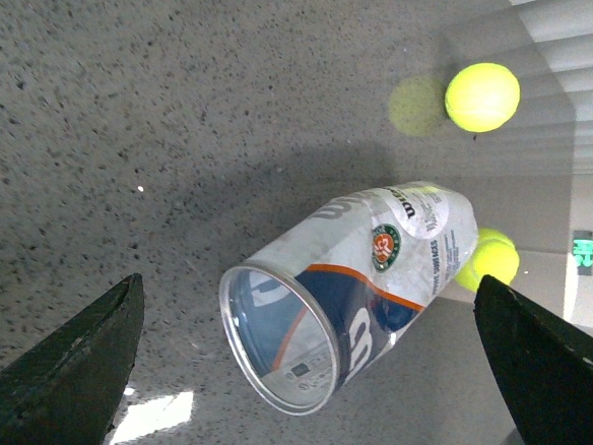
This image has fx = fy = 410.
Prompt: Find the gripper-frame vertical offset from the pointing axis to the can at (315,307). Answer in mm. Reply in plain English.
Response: For the arm to point straight at the can at (315,307), its up/down shift in gripper coordinates is 49 millimetres down.

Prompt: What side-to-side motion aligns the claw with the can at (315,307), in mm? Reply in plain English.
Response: Roughly 10 millimetres to the right.

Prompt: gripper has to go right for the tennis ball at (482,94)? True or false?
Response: True.

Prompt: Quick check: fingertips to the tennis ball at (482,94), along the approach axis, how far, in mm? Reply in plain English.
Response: Roughly 306 millimetres ahead of the tips.

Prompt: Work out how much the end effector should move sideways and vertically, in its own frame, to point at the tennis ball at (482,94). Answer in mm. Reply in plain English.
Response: The gripper should go 194 millimetres to the right and 29 millimetres down.

